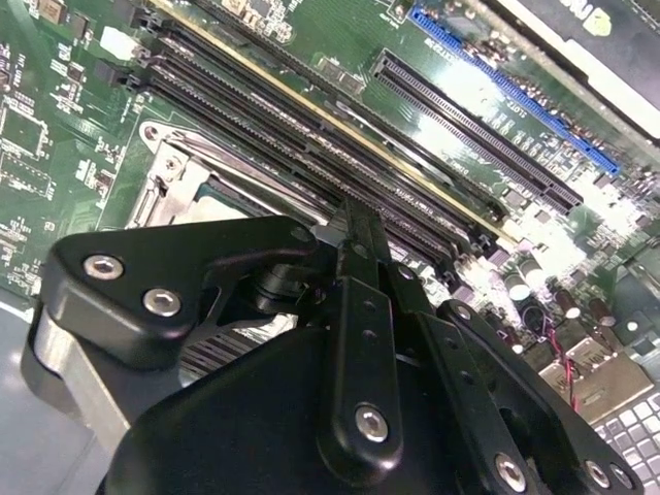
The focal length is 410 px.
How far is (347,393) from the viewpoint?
6.6cm

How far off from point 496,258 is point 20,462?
0.204 metres

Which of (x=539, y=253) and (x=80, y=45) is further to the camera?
(x=539, y=253)

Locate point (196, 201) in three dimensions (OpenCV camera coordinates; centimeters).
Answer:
(-5.3, -1.8, 16.4)

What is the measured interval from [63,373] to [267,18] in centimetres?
12.1

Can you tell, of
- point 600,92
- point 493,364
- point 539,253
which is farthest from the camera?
point 539,253

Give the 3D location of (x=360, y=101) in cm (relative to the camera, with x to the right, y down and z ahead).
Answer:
(1.2, -5.2, 14.8)

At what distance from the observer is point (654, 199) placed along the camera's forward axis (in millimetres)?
157

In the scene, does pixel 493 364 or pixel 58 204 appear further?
pixel 58 204

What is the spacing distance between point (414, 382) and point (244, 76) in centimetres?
11.5

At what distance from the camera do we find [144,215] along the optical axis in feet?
0.558

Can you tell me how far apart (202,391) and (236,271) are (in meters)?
0.036

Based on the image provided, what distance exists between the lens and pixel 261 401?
66mm

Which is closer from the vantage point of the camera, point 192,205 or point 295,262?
point 295,262

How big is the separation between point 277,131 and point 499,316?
0.130m

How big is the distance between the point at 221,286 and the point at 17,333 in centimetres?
16.7

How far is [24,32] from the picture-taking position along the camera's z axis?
0.473 ft

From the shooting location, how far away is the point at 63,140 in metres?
0.163

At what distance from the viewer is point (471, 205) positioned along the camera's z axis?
0.519 ft

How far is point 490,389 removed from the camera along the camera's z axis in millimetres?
101

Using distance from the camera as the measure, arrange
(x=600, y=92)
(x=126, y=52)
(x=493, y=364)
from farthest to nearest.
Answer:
(x=126, y=52) > (x=493, y=364) > (x=600, y=92)

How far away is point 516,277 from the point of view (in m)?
0.176

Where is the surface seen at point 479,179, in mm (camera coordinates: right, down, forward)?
(59, -26, 159)
